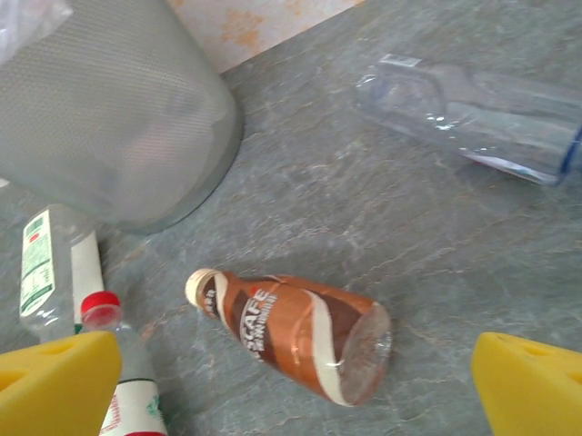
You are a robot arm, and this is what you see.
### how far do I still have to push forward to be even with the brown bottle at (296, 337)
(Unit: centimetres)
7.4 centimetres forward.

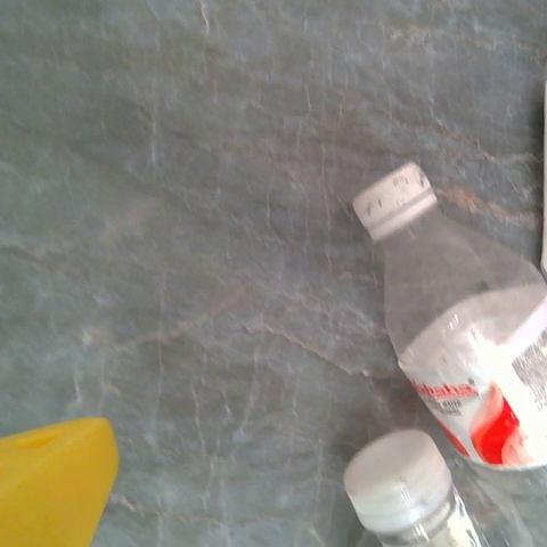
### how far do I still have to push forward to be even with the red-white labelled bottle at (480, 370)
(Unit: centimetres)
6.1 centimetres forward.

